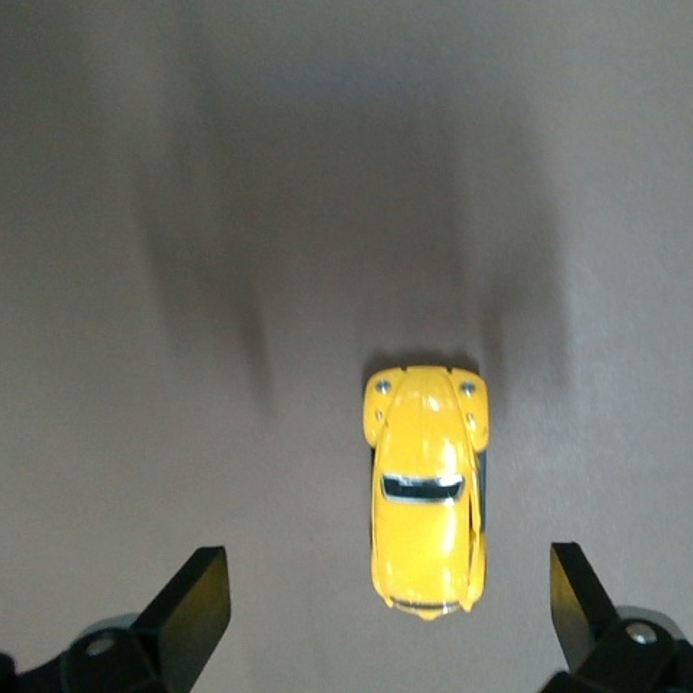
Could you work out how far sideways the hand has to go to line up with the yellow beetle car at (426,412) (centimetres)? Digits only. Positive means right.
1.1

How far ahead of the fingertips is the yellow beetle car at (426,412), measured along the gripper's pointing direction (centimetres)? Digits only.
3.1

